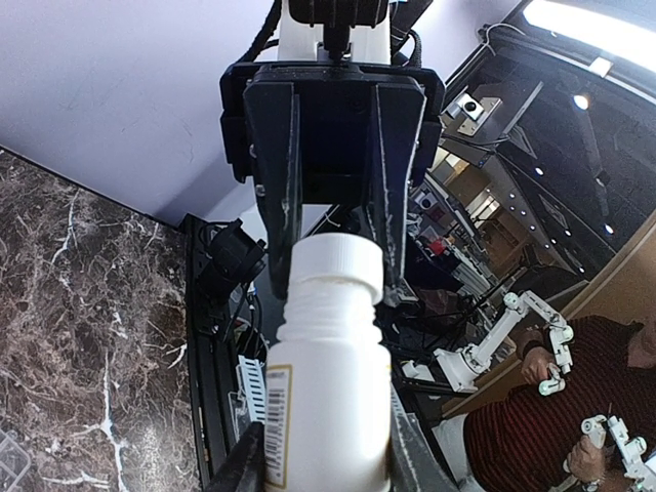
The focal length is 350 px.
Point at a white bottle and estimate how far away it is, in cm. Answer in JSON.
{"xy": [328, 411], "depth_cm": 7.3}
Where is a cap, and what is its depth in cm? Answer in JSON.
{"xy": [338, 261], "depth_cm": 9.0}
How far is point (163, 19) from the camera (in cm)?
46.7
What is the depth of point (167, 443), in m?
0.340
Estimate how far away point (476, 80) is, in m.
0.682
